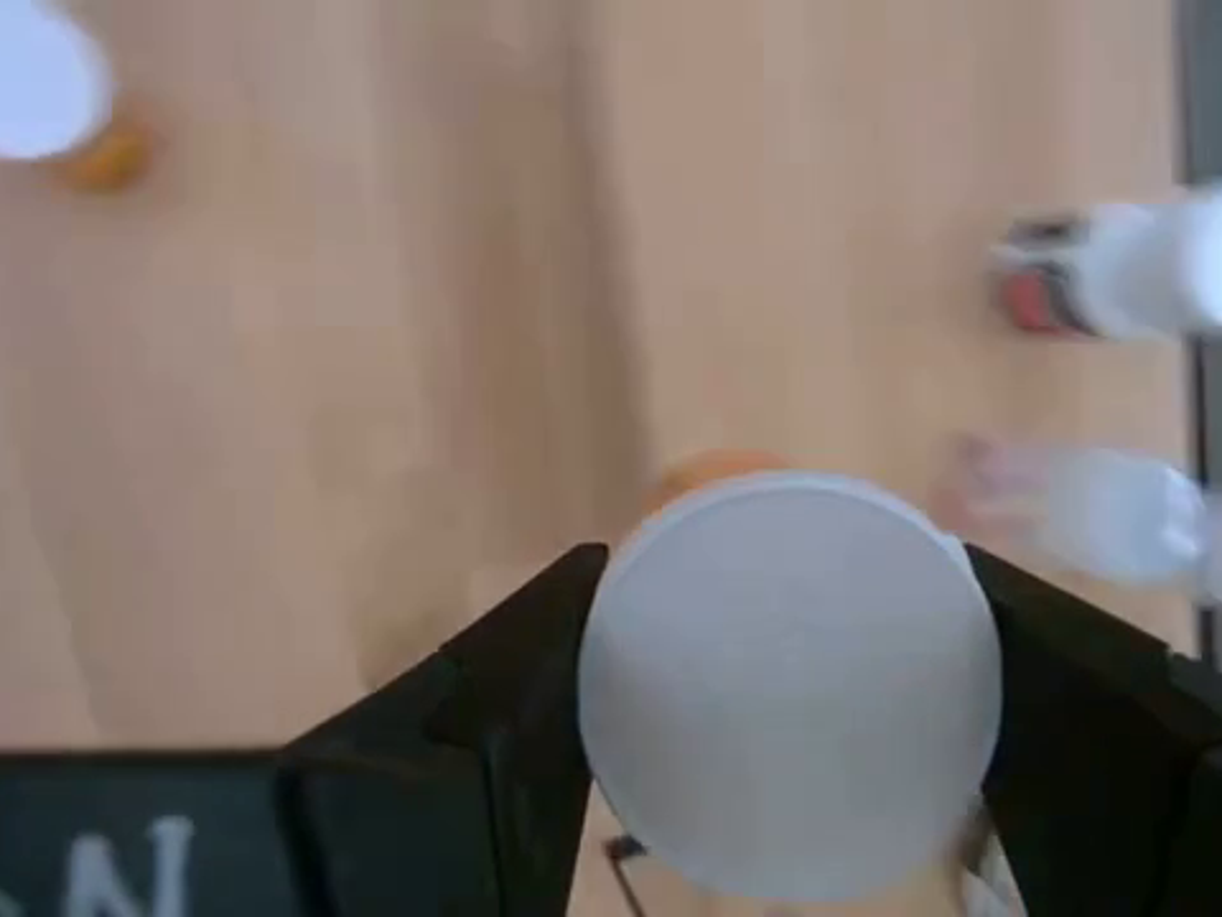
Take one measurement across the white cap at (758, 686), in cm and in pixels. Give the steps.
Physical size ≈ 4.4 cm
Endpoints: (581, 686), (999, 686)
Size in pixels = 999 − 581 = 418 px
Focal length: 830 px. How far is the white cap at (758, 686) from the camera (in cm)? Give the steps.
Distance = focal length × physical size / size in pixels = 830 × 4.4 / 418 = 8.7 cm
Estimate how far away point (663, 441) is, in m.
0.359
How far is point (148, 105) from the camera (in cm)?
28.1
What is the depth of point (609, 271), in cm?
34.4
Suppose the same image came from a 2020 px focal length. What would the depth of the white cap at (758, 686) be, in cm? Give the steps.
Distance = focal length × physical size / size in pixels = 2020 × 4.4 / 418 = 21.3 cm
